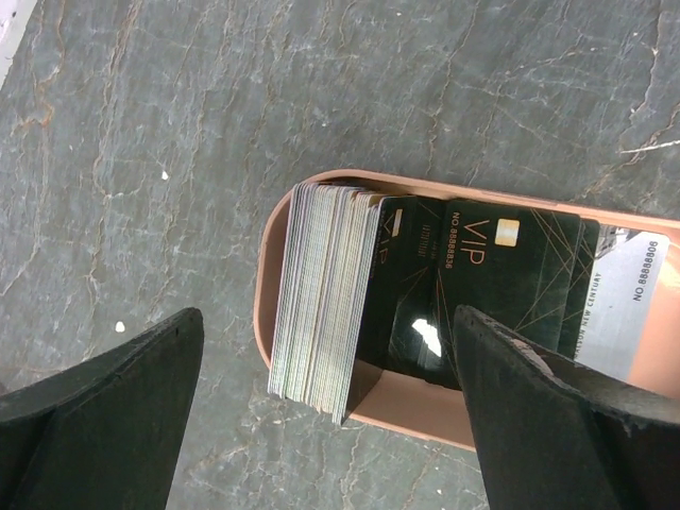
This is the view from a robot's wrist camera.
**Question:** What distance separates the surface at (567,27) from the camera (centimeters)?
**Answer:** Measured from the camera, the surface at (567,27) is 18.5cm away.

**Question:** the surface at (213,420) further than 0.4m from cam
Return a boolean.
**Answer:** false

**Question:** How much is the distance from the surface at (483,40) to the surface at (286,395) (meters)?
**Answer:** Going straight from the surface at (483,40) to the surface at (286,395) covers 0.168m.

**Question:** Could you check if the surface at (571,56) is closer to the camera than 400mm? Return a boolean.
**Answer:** true

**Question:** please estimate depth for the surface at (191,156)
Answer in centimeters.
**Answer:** In camera coordinates, the surface at (191,156) has a depth of 24.3cm.

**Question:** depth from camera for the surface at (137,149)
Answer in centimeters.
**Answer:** In camera coordinates, the surface at (137,149) has a depth of 25.2cm.

